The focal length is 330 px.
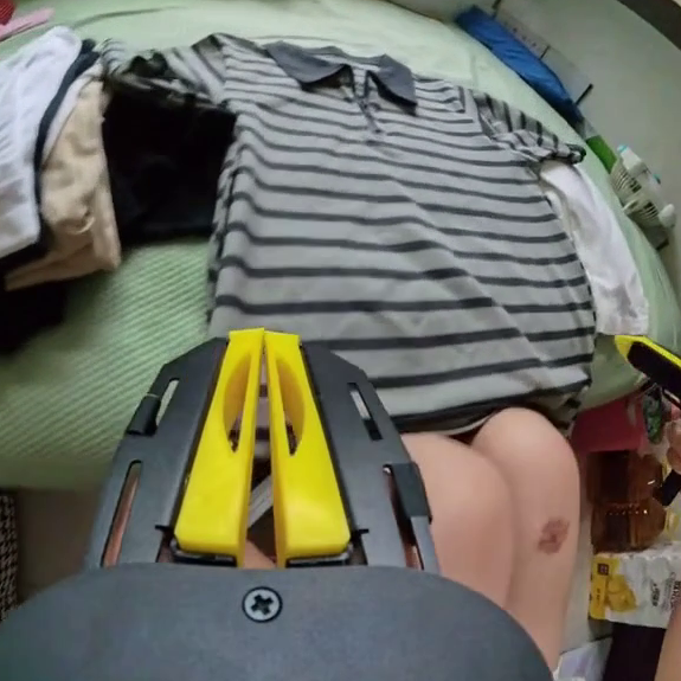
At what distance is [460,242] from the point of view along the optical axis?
1.333 feet

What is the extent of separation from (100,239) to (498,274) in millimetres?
436

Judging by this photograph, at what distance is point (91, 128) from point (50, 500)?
2.370 feet

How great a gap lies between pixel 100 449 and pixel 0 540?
0.495 m

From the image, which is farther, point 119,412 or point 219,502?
point 119,412

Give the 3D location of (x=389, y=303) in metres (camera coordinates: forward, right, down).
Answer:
(0.331, 0.049, -0.036)

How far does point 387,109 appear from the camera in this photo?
48.6cm

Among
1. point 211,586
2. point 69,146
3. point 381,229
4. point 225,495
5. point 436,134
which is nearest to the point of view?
point 211,586

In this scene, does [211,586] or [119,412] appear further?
[119,412]

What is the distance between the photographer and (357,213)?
36.7cm

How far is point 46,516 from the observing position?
1.486ft

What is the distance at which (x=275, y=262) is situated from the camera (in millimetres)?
306

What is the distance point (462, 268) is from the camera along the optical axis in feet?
1.227

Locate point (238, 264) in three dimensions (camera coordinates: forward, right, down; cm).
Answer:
(27.0, -8.5, -6.6)

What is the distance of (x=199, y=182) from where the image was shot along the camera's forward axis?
293 millimetres

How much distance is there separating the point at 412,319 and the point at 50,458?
0.369 meters

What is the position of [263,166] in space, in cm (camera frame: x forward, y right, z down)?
(33.4, -7.8, -19.5)

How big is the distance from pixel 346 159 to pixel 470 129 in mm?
298

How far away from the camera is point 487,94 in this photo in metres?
0.595

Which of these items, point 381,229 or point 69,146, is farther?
point 381,229

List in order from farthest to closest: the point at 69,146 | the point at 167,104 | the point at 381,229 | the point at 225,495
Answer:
1. the point at 381,229
2. the point at 167,104
3. the point at 69,146
4. the point at 225,495

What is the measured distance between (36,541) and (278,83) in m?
0.998

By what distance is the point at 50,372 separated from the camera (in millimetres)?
205
